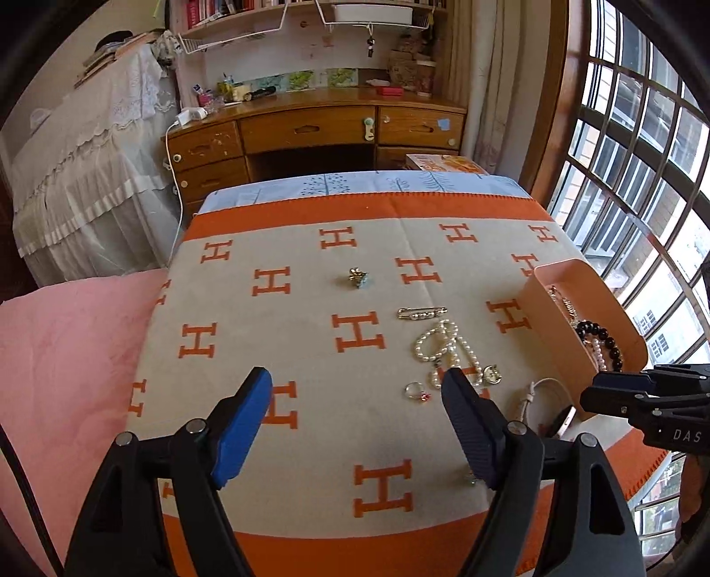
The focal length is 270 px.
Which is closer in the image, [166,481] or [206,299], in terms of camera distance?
[166,481]

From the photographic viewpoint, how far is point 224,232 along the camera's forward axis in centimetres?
37.8

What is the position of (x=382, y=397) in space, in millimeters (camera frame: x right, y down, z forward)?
(25, 83, 225)

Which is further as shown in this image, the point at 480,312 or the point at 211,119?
the point at 211,119

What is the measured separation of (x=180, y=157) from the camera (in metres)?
0.81

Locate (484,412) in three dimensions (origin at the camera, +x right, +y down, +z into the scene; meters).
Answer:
(0.045, 0.038, 0.080)

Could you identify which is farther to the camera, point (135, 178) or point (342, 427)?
point (135, 178)

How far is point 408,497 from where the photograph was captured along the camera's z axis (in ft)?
0.56

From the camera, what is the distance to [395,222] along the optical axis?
380 millimetres

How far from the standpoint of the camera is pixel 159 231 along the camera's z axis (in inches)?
37.57

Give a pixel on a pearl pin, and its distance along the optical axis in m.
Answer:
[422,313], 0.275 m

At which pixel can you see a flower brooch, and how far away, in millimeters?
(357, 278), 297 millimeters

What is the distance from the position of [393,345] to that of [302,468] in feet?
0.46

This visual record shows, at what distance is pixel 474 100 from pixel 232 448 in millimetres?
1121

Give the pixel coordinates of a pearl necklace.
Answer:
[444, 346]

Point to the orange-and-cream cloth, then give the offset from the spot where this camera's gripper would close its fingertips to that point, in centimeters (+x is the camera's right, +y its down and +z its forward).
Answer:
[311, 337], offset (-4.1, 0.1, 13.4)

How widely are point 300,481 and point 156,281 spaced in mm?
557

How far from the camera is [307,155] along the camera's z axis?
937 mm

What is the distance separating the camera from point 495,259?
332 mm

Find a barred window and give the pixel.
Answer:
[644,178]

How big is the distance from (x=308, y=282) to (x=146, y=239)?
1.14 metres

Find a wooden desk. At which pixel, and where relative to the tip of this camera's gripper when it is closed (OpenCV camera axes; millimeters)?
(311,129), offset (-149, -649, 698)

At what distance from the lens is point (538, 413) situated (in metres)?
0.20
